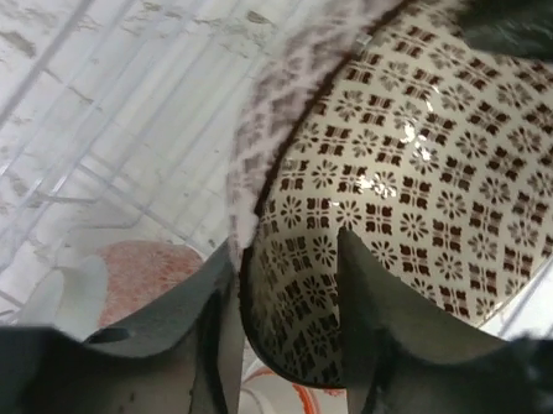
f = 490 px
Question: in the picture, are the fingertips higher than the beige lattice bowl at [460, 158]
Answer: Nope.

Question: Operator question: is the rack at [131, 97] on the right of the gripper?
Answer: Nope.

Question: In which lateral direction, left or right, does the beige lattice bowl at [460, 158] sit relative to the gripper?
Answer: Right.

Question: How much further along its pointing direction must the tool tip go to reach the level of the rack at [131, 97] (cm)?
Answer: Approximately 16 centimetres.

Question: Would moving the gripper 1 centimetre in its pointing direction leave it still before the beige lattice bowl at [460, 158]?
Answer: Yep.

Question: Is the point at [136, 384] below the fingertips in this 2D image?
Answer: Yep.

